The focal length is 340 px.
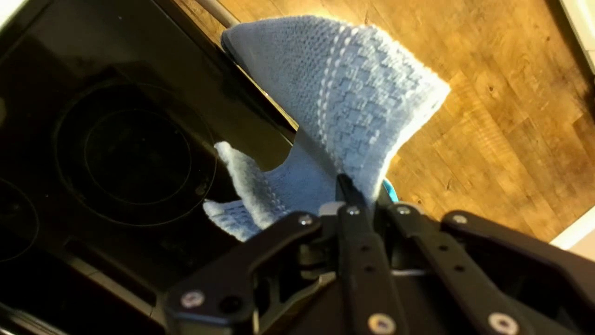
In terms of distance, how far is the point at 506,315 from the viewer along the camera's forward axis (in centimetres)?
7.2

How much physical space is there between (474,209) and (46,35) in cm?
168.6

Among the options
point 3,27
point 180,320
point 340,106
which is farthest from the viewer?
point 3,27

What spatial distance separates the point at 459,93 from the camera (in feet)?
4.73

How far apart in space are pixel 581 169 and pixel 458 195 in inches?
27.95

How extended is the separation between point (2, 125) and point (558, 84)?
1.93 m

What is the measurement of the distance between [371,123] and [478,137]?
1.57m

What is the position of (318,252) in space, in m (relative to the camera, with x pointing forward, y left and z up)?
(0.122, -0.007, -0.030)

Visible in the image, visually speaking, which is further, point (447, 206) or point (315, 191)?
point (447, 206)

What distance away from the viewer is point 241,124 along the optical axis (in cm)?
54.1

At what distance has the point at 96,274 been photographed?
0.58m

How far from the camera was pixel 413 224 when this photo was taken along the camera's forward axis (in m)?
0.12

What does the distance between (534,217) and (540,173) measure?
9.11 inches

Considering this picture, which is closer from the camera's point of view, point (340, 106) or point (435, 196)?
point (340, 106)

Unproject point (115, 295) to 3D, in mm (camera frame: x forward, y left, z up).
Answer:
(595, 321, -222)

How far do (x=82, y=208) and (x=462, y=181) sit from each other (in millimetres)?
1491

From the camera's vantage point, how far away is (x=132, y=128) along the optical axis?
516 mm

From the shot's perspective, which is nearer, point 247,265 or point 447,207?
point 247,265

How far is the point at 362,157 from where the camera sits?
15.0 cm

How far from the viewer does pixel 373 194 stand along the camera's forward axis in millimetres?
144

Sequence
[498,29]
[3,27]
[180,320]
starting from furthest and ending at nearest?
[498,29] → [3,27] → [180,320]

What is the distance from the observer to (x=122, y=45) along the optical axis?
47.9 centimetres

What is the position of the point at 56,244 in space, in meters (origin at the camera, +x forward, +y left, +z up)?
(0.548, 0.391, -0.123)
